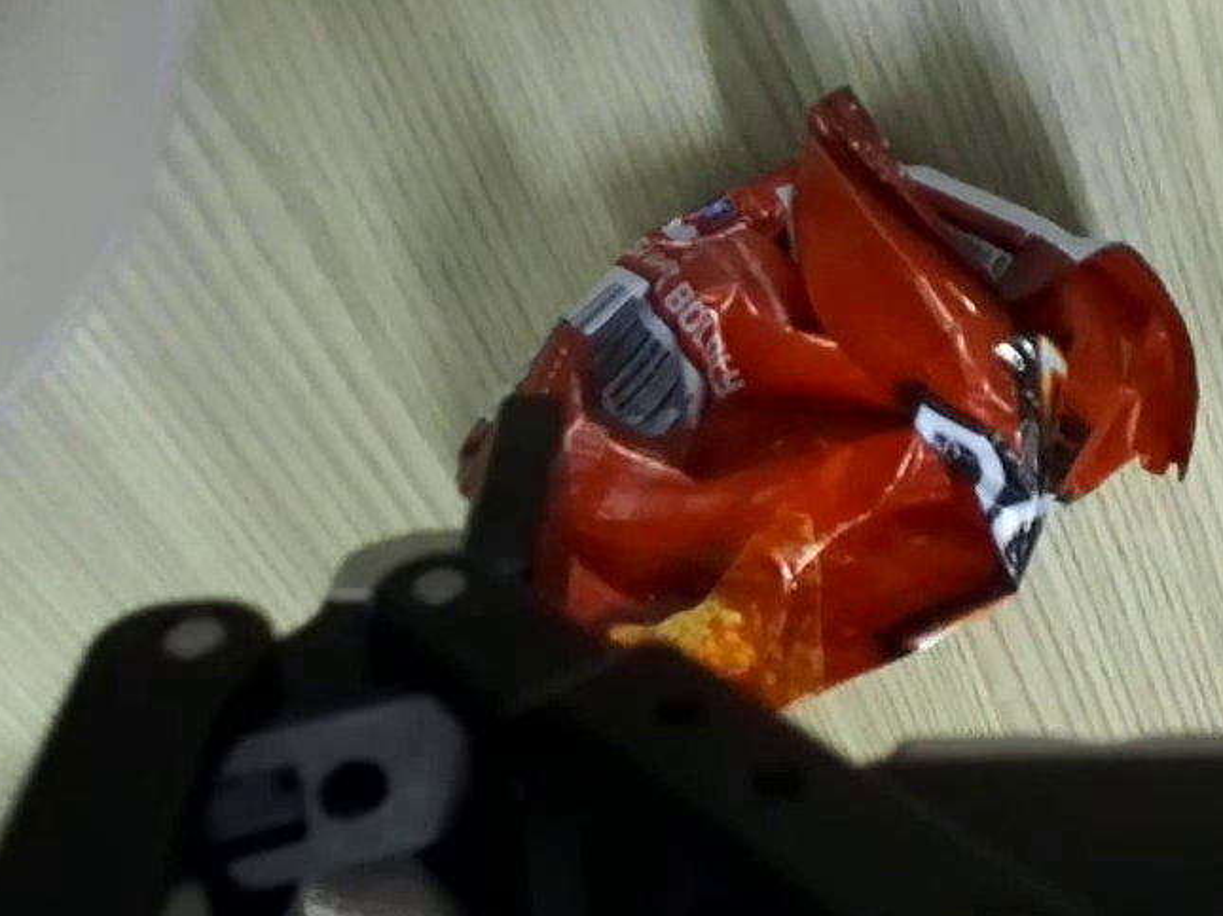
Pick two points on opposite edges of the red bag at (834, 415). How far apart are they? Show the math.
Physical size ≈ 8.1 cm
Edges: (680, 217), (985, 609)
Apparent size = √((985 - 680)² + (609 - 217)²) = 497 px
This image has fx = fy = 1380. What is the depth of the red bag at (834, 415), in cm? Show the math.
Distance from the camera = focal length × physical size / apparent size = 1380 × 8.1 / 497 = 22.5 cm
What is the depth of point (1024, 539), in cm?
20.6
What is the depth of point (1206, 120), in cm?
25.7
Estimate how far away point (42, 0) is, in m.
0.23
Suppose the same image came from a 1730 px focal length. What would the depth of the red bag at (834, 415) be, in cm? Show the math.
Distance from the camera = focal length × physical size / apparent size = 1730 × 8.1 / 497 = 28.2 cm
